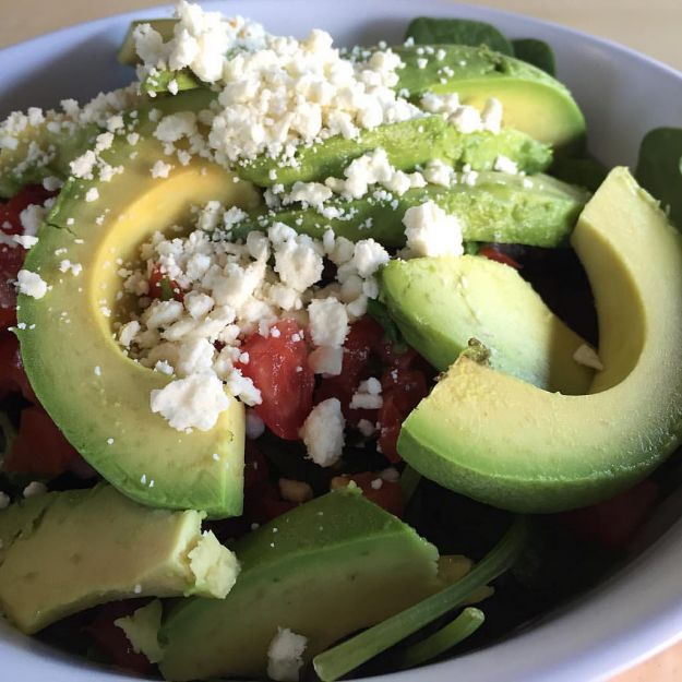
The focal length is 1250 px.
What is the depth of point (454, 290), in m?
0.238
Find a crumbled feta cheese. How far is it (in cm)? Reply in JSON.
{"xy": [191, 402], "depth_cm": 22.2}
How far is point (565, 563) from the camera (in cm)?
24.0
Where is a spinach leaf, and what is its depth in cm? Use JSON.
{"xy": [457, 33], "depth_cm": 31.7}
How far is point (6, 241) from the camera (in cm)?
25.9
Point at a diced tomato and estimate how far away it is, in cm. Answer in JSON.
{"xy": [280, 378], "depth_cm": 23.6}
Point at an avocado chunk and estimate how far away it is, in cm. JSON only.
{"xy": [91, 316], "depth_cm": 23.5}
